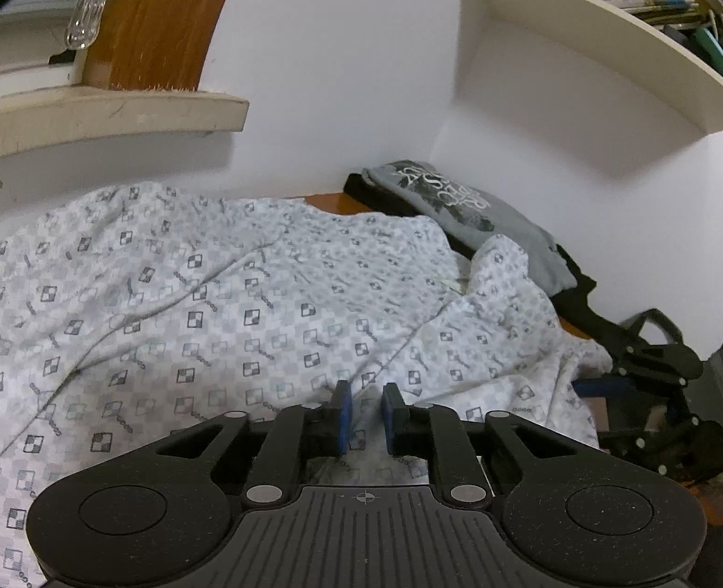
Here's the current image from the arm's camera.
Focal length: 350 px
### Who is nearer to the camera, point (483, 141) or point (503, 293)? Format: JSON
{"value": "point (503, 293)"}

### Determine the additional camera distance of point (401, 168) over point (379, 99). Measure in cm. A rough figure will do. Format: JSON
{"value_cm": 10}

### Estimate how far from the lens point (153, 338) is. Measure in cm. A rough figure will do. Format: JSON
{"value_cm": 15}

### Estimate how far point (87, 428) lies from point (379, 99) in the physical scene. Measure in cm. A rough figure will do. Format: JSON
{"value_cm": 50}

